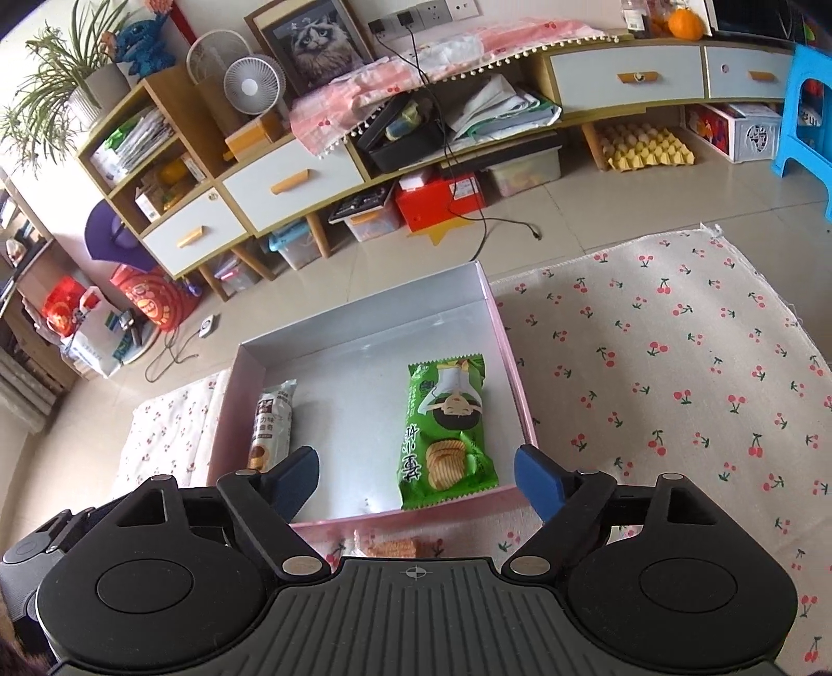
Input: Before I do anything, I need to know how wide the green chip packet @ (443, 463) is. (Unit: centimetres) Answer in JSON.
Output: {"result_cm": 4.7}
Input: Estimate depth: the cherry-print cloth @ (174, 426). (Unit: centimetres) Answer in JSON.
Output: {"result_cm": 41.7}
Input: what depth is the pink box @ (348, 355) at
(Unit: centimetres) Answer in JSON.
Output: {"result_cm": 36.5}
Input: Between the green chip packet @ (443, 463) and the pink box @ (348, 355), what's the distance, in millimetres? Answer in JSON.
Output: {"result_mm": 183}
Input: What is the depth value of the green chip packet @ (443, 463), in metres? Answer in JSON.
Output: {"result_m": 0.213}
